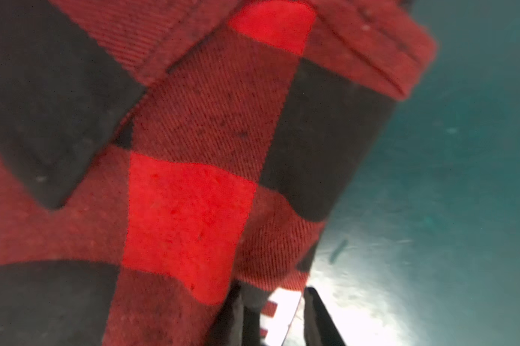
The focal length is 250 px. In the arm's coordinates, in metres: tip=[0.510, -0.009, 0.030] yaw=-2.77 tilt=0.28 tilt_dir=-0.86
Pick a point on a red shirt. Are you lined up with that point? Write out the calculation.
Red shirt: pixel (169, 199)
Going straight down, the gripper lands at: (273, 299)
Error right in the picture: about -0.030 m
Error up in the picture: about 0.044 m
Picture right, in the arm's axes = (cos(yaw), sin(yaw)) = (cos(-2.77), sin(-2.77)) = (-0.932, -0.363)
Picture up, in the arm's axes = (-sin(yaw), cos(yaw)) = (0.363, -0.932)
Move = error right * picture right + error up * picture up = -0.030 * (-0.932, -0.363) + 0.044 * (0.363, -0.932) = (0.044, -0.030) m
New position = tip + move = (0.510, -0.009) + (0.044, -0.030) = (0.554, -0.039) m
Length of the move = sqrt(0.044^2 + (-0.030)^2) = 0.053 m
Lined up (within 0.02 m)? 0.053 >= 0.02, so no
